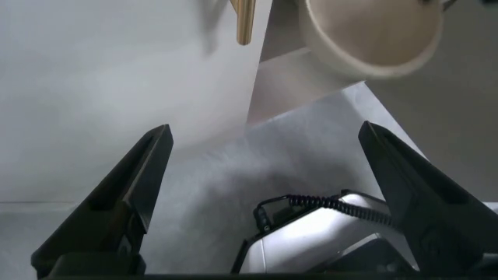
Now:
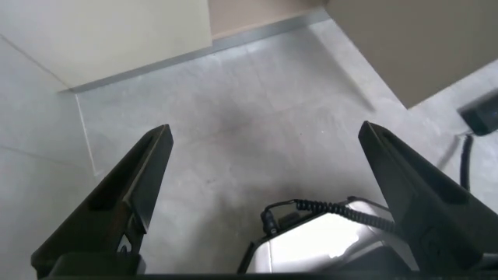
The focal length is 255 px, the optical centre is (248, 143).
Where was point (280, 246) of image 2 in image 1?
[274, 241]
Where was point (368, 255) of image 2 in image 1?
[363, 248]
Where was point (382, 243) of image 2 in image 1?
[377, 235]
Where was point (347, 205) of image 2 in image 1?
[340, 199]
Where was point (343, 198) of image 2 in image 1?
[336, 191]
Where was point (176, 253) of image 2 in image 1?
[172, 251]
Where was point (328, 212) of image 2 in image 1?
[322, 207]
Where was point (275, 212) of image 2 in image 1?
[269, 208]
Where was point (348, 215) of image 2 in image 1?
[342, 208]
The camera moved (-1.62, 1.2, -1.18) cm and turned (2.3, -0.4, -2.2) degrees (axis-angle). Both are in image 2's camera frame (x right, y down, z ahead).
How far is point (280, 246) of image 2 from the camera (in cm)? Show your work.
Same point in image 1: (274, 241)
Lens distortion: small
With the camera's turn undone = (274, 241) rotated by (-2.3, 0.4, 2.2) degrees = (272, 254)
Disparity in x = 272 - 280 = -8 px, too small to triangulate
Estimated depth: about 47.0 cm
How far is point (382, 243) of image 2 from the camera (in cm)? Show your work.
Same point in image 1: (377, 235)
Lens distortion: small
With the camera's turn undone = (377, 235) rotated by (-2.3, 0.4, 2.2) degrees = (377, 252)
Disparity in y = 252 - 243 = 9 px, too small to triangulate
Estimated depth: about 48.9 cm
